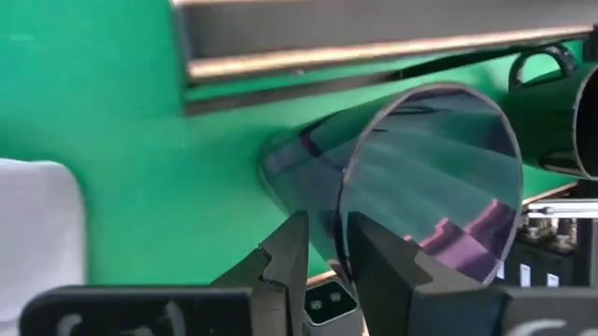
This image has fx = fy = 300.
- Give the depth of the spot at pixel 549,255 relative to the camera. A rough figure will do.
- About 48 cm.
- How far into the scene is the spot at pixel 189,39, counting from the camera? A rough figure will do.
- Close to 8 cm.
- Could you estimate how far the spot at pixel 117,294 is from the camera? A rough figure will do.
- The spot at pixel 117,294 sits about 3 cm away.
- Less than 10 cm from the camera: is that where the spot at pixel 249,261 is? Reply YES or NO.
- YES.
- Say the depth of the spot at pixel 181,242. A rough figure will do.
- It's roughly 23 cm from the lens.
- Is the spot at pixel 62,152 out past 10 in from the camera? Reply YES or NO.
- NO.
